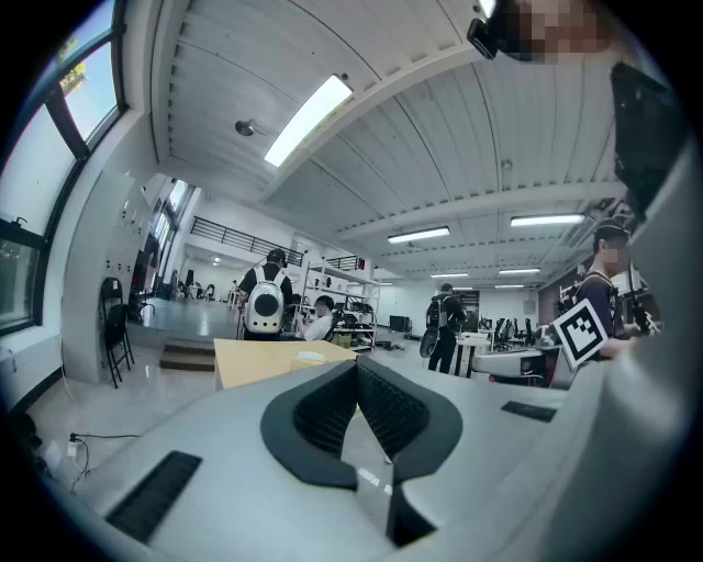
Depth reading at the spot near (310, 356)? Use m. about 0.78 m
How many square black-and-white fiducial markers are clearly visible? There is one square black-and-white marker.
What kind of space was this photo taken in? A large indoor workshop or lab
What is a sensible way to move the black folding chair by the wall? Fold it, then carry it by the frame
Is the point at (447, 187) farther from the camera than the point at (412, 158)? yes
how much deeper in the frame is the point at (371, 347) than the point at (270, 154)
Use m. about 2.83 m
